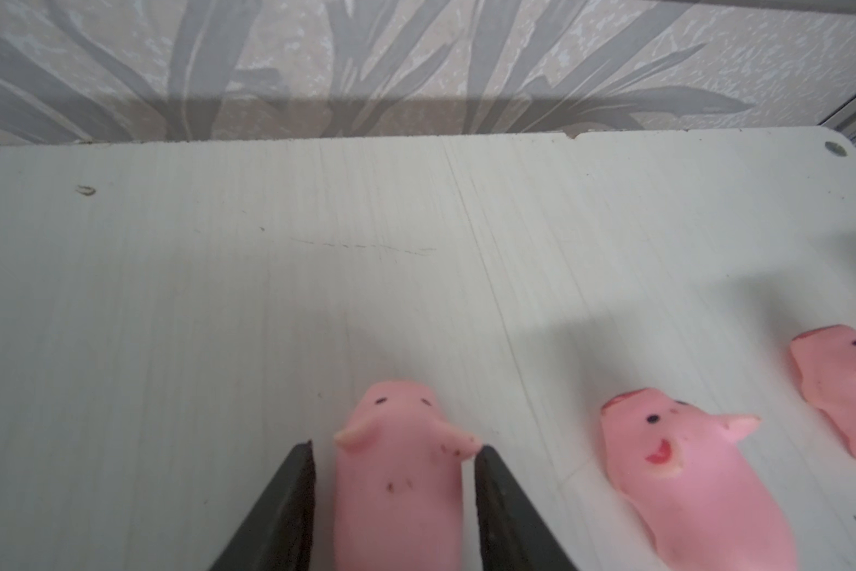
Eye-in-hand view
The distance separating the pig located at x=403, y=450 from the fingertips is 0.016 m.
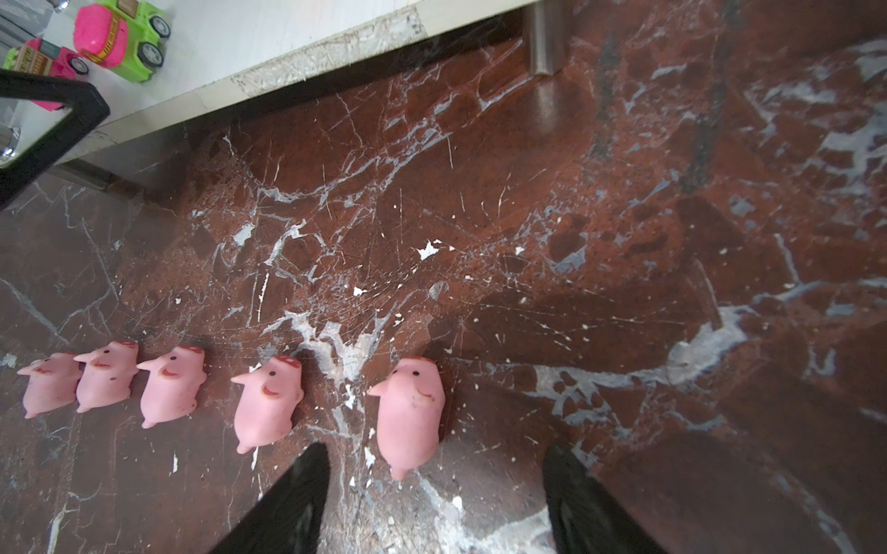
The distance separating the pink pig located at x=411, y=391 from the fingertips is 0.048 m.
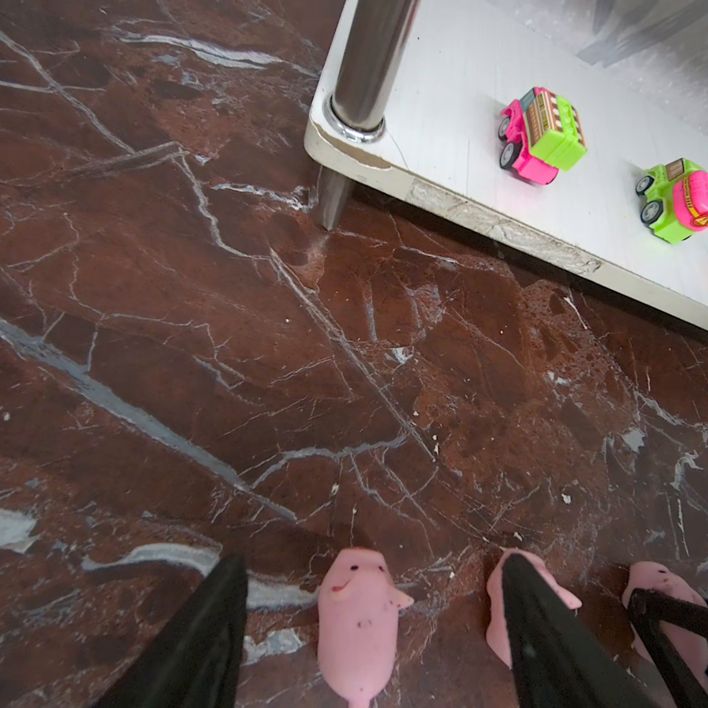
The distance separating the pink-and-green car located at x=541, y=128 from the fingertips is 0.198 m.
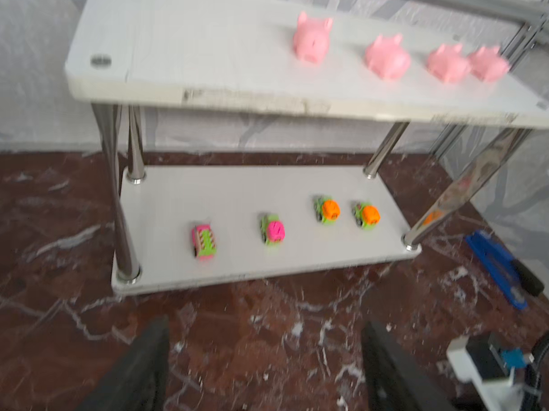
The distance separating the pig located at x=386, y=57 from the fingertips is 0.267 m.
